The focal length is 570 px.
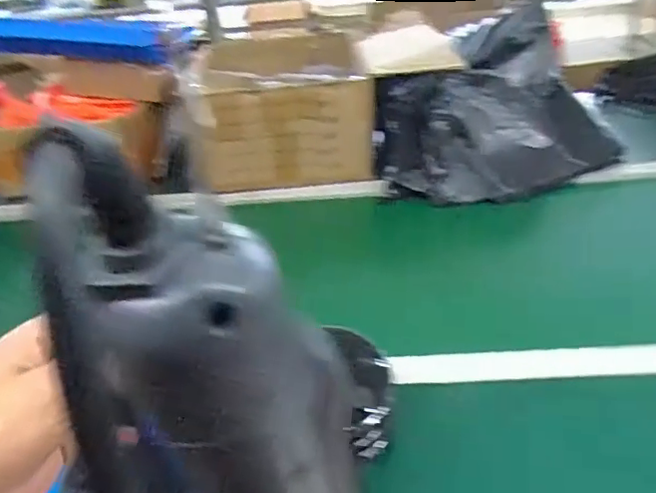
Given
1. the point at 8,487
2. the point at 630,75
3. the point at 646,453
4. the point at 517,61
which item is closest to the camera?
the point at 8,487

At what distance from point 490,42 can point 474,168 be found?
0.242 m

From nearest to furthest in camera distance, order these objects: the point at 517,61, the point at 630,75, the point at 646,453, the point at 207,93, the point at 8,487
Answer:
the point at 8,487, the point at 646,453, the point at 207,93, the point at 517,61, the point at 630,75

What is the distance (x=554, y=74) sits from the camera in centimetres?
98.7

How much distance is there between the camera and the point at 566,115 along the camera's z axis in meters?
0.950

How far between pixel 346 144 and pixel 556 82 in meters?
0.390

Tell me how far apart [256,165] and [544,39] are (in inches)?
21.06

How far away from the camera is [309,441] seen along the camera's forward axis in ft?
0.434

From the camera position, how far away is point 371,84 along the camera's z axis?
882 mm

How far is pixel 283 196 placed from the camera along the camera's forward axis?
0.865 metres

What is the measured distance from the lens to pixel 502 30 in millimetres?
952

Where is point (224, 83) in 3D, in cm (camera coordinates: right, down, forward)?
(-15.8, -25.0, 88.1)

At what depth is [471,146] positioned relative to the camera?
0.868m

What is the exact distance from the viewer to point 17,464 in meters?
0.248

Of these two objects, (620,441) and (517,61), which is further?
(517,61)

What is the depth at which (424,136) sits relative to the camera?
0.873m

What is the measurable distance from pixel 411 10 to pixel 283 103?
17.64 inches

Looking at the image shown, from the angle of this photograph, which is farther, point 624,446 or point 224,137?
point 224,137

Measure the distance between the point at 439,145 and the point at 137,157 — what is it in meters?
0.507

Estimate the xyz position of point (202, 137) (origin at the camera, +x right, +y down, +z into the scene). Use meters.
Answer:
(-0.195, -0.170, 0.892)

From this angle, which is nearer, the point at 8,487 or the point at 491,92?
the point at 8,487

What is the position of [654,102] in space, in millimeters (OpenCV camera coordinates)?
(674, -297, 1184)

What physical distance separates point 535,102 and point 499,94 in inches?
2.50
